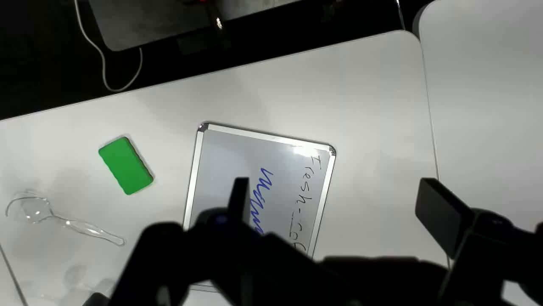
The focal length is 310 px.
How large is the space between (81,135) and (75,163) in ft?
0.18

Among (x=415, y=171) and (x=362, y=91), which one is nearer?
(x=362, y=91)

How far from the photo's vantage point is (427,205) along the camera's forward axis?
0.487 ft

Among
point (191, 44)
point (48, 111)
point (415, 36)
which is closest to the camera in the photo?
point (48, 111)

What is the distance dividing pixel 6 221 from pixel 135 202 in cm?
24.3

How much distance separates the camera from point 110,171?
0.61m

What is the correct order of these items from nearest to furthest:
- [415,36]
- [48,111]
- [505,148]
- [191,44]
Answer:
[48,111] → [415,36] → [505,148] → [191,44]

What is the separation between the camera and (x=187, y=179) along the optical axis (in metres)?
0.62

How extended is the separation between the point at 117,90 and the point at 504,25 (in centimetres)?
133.8

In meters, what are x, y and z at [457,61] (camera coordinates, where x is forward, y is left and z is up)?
(0.632, -0.373, 0.189)

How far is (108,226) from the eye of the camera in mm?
628

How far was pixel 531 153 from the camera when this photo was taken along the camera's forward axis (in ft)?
2.27

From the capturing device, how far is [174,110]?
1.955ft

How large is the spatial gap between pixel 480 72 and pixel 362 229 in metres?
0.41

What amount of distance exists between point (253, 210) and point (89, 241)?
337mm

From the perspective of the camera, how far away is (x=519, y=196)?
0.71 m

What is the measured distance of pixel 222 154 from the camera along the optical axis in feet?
2.04

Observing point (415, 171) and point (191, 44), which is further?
point (191, 44)

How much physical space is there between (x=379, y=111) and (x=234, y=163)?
0.31 metres

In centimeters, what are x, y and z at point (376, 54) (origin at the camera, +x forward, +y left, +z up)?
(61.3, -20.1, 19.7)

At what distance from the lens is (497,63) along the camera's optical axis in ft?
2.10

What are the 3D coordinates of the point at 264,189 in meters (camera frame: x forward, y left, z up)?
(0.645, 0.021, -0.072)

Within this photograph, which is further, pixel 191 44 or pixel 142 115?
pixel 191 44
